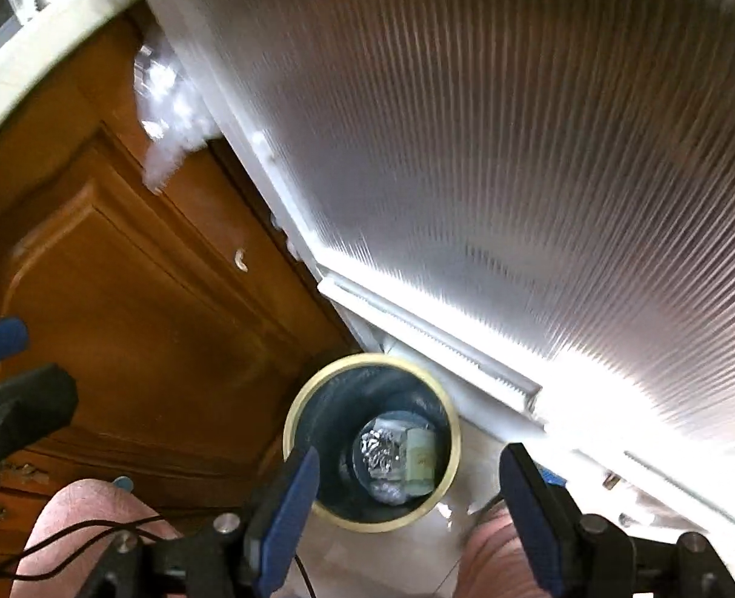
> Give me the depth of pixel (500, 393). (Unit: inches) Number only.
11.5
> Give me the depth of pixel (231, 363). (Unit: inches) Number only.
16.7
> Give me the depth of pixel (243, 223). (Unit: inches) Number only.
13.7
> Give me the depth of pixel (625, 451). (Unit: inches) Number only.
8.8
> Give me the depth of pixel (479, 453). (Unit: inches) Number only.
24.3
